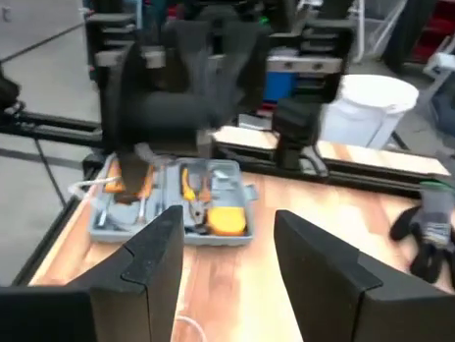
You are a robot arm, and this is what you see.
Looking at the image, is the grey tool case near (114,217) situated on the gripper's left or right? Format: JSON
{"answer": "left"}

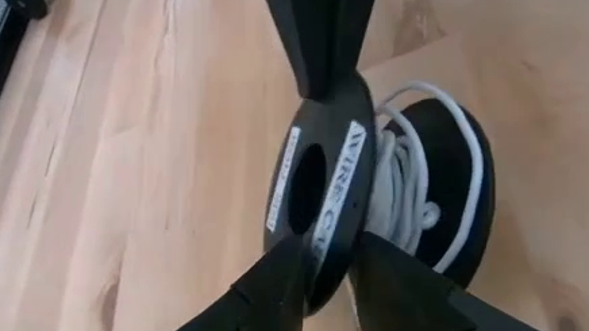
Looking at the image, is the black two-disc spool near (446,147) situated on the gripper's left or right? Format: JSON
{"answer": "right"}

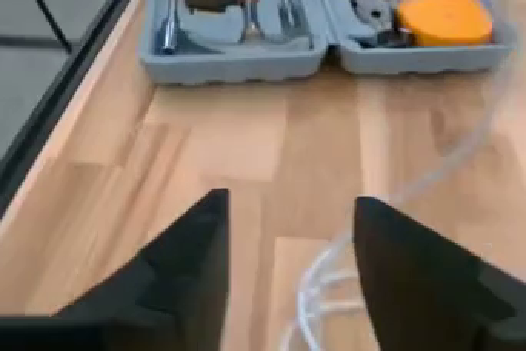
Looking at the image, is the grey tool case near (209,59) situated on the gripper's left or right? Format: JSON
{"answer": "left"}

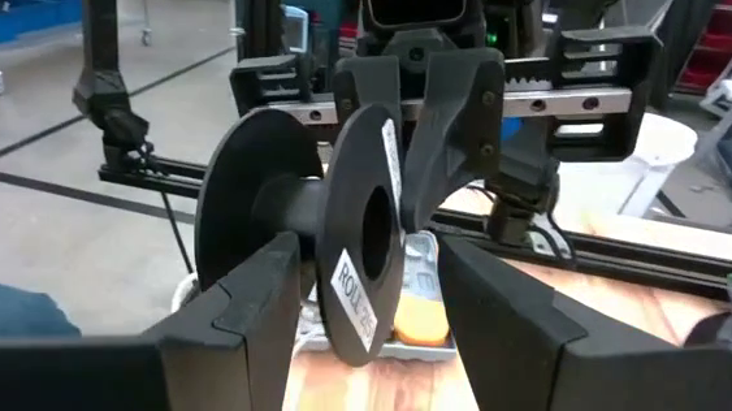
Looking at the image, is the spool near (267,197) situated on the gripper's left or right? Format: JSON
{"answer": "left"}

